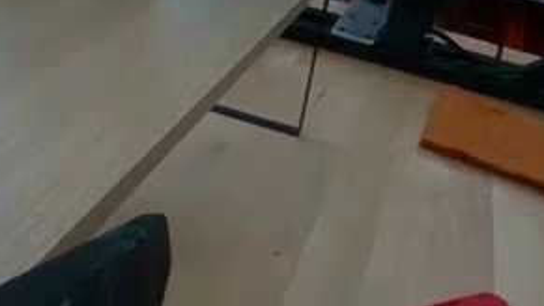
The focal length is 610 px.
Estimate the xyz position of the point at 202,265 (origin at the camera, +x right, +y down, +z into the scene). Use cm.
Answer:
(-4.2, 7.0, 38.2)

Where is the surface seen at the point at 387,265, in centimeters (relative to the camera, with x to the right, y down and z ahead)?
(7.9, 7.6, 40.4)

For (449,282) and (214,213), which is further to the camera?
(214,213)

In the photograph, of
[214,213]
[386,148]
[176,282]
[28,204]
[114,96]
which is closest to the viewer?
[28,204]

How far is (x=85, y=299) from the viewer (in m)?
0.081

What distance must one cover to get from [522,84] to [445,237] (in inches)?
11.60

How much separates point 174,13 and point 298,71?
32.3 centimetres

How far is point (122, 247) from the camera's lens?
0.093 metres

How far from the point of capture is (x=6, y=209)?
0.592ft

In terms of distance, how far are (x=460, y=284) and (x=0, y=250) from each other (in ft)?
1.017

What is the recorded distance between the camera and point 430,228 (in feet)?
1.459

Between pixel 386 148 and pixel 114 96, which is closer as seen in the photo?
pixel 114 96

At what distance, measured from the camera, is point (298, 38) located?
710 mm

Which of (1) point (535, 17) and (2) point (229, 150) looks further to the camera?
(1) point (535, 17)

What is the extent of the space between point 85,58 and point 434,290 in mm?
258

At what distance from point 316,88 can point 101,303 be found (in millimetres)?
538

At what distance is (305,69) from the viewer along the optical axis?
64.7 centimetres

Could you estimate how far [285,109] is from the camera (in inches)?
22.30

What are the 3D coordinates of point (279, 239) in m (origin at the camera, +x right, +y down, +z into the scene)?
(0.006, 0.059, 0.412)

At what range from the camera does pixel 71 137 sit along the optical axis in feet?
0.709

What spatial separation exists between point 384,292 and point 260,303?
81 millimetres

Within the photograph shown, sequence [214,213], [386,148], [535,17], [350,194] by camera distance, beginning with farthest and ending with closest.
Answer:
[535,17] → [386,148] → [350,194] → [214,213]

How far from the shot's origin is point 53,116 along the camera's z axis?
224 mm
